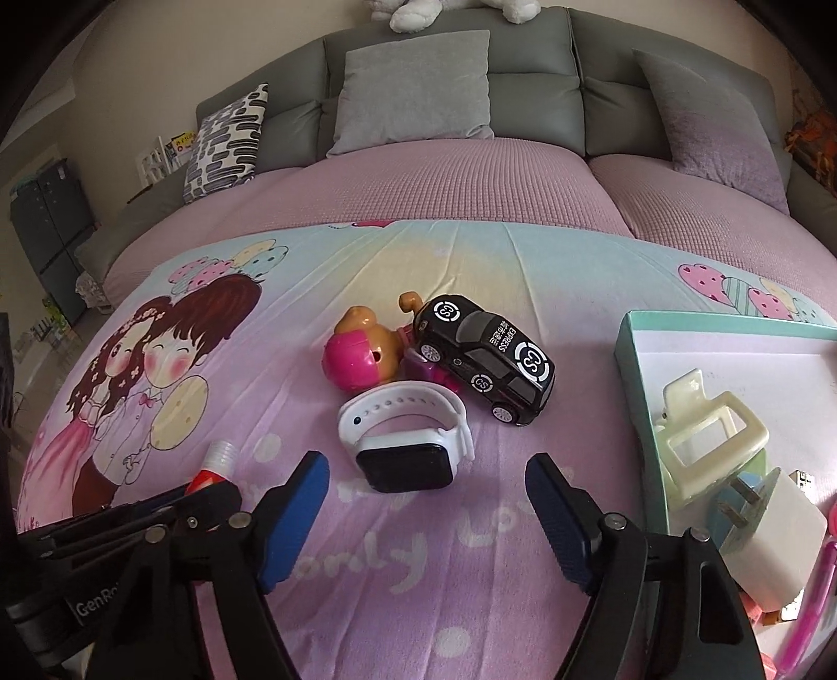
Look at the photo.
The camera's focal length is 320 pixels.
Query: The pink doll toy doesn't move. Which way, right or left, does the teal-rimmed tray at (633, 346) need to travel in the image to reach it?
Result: Left
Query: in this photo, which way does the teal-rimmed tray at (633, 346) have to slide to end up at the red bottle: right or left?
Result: Left
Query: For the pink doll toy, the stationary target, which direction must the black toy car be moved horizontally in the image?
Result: Left
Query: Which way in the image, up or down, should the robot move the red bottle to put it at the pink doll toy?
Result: Up
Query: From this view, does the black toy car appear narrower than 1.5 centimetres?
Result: No
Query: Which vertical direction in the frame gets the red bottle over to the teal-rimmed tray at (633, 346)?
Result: Up
